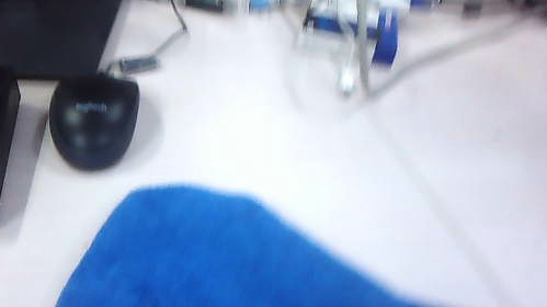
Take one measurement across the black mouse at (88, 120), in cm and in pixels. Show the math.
True size ≈ 5.7 cm
Endpoints: (50, 114), (134, 128)
Size in the image = √((134 - 50)² + (128 - 114)²) = 85 px
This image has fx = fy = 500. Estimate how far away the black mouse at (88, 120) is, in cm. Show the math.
Depth = focal length · true size / size in the image = 500 · 5.7 / 85 = 33.5 cm
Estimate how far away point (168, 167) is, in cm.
34.8
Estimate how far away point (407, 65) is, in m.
0.51
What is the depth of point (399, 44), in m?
0.55
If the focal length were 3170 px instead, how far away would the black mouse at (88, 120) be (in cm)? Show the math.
Depth = focal length · true size / size in the image = 3170 · 5.7 / 85 = 212.6 cm
